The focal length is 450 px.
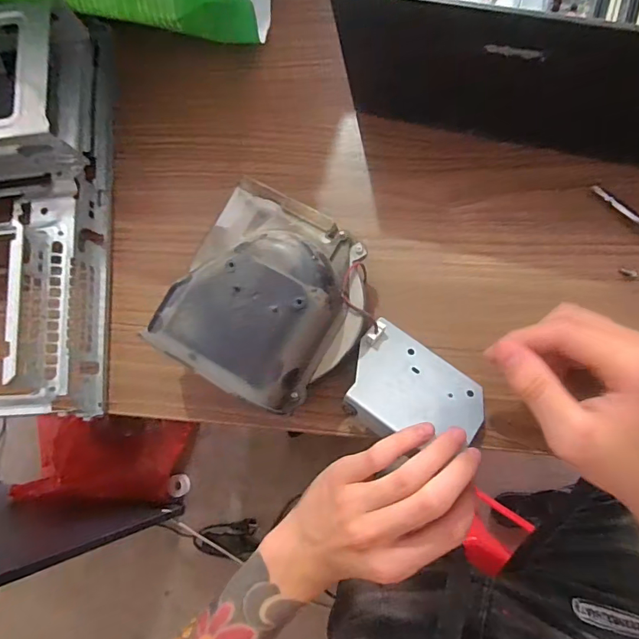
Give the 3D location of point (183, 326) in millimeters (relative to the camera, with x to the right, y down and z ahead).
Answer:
(-79, 5, 275)

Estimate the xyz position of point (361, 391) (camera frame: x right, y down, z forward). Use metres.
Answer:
(0.028, 0.046, 0.281)

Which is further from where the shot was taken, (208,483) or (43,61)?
(208,483)

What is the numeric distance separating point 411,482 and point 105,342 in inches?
9.89

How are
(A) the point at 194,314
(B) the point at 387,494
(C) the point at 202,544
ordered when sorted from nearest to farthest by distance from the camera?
(B) the point at 387,494, (A) the point at 194,314, (C) the point at 202,544

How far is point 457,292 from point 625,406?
0.432 ft

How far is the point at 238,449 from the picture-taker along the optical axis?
1108 millimetres

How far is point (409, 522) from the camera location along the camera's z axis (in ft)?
0.771

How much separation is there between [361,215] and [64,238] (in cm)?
21.5

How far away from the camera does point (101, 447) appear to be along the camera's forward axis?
1043mm

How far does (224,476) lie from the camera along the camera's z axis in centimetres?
109.7

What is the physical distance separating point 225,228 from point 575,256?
0.239 m

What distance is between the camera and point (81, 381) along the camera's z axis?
13.80 inches

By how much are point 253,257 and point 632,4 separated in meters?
0.318

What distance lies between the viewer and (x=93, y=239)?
1.216ft

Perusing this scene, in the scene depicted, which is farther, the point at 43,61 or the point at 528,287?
the point at 43,61

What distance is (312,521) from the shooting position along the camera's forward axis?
0.289m

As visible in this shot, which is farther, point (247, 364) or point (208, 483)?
point (208, 483)

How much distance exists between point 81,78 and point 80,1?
50 millimetres

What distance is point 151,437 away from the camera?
1078mm

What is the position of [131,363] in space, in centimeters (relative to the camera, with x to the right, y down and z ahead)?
(-13.9, 3.4, 35.1)

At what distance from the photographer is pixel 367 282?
32.1 centimetres

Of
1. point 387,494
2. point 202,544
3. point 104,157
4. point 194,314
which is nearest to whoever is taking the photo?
point 387,494
